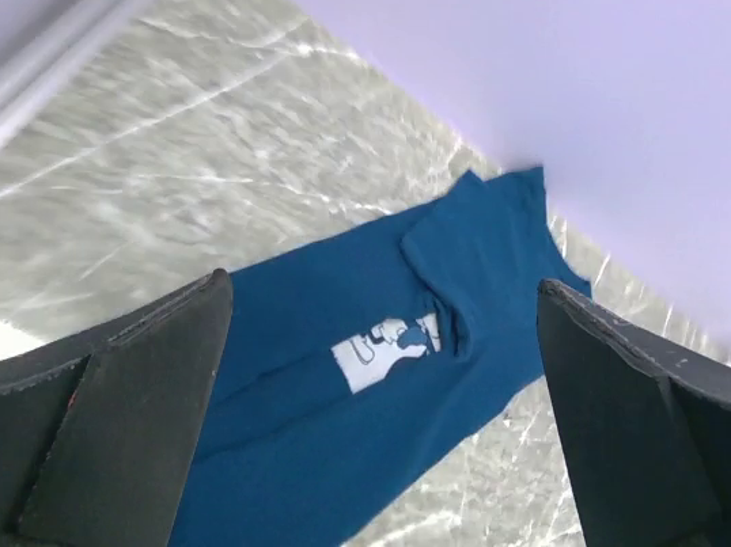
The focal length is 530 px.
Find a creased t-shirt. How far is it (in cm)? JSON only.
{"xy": [382, 340], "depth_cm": 49.3}
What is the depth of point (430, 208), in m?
0.577
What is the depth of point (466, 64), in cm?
56.7
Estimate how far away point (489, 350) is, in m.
0.549
